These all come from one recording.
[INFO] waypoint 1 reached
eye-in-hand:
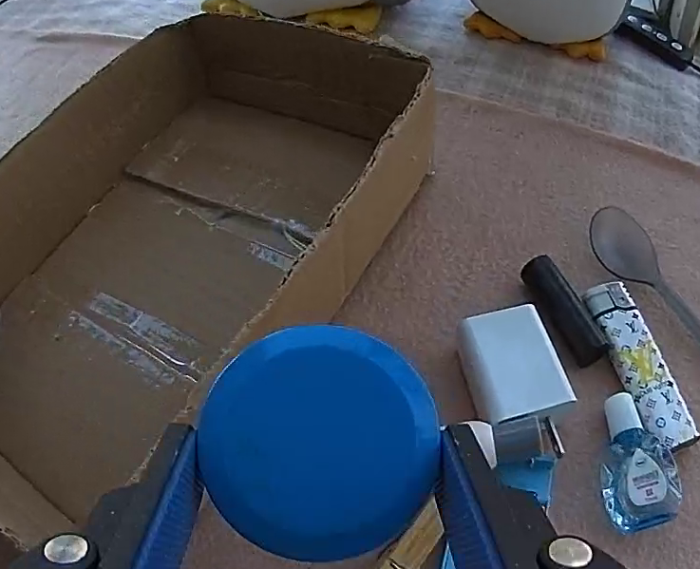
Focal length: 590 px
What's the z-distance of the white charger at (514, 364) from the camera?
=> ~21.6 centimetres
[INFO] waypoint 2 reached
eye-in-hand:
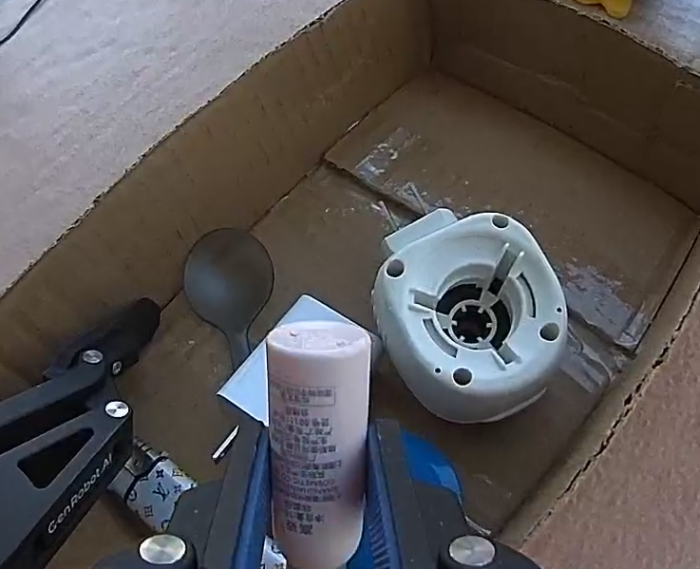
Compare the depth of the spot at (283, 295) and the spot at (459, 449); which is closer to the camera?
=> the spot at (459, 449)
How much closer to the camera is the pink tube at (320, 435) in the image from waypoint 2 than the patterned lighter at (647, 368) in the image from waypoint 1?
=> 11.3 centimetres
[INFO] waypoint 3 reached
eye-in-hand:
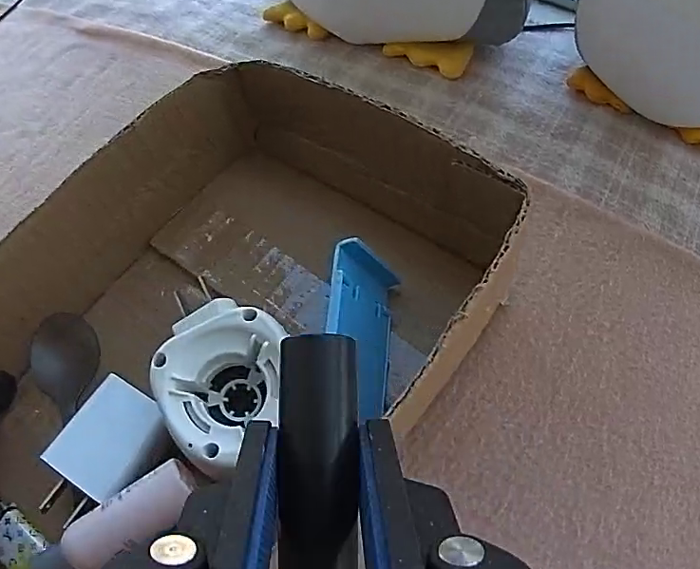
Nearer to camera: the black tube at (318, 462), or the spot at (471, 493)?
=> the black tube at (318, 462)
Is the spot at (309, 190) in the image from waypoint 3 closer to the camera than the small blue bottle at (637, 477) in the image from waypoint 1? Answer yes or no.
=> no
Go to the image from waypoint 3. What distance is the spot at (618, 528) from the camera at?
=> ~19.9 centimetres
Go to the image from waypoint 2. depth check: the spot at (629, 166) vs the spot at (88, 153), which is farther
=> the spot at (88, 153)
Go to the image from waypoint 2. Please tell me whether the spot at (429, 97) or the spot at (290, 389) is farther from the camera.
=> the spot at (429, 97)
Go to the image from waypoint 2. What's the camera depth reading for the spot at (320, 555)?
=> ~10.9 centimetres
